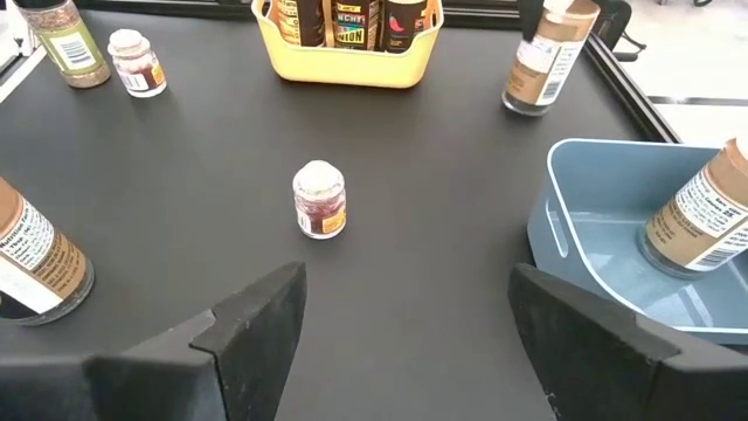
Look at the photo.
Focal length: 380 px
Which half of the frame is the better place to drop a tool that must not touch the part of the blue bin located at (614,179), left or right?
Left
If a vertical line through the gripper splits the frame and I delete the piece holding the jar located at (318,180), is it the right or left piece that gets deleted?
Left
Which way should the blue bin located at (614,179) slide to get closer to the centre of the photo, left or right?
Left
